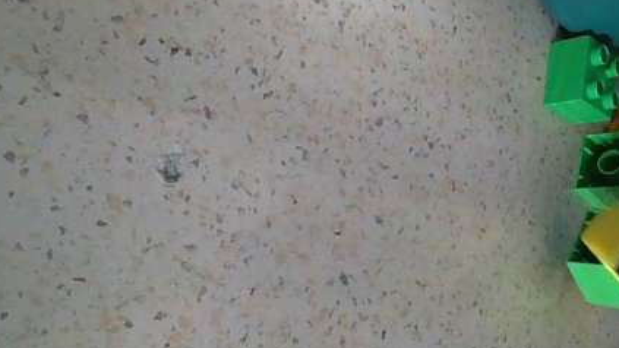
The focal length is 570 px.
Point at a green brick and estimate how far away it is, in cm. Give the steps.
Location: (584, 72)
Endpoints: (578, 123), (590, 37)
Size in pixels = √((590 - 578)² + (123 - 37)²) = 87 px
Actual size ≈ 4.1 cm
Distance = focal length × actual size / size in pixels = 570 × 4.1 / 87 = 26.9 cm
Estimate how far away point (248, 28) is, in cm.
17.0
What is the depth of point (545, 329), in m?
0.281
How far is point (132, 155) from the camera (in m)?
0.150
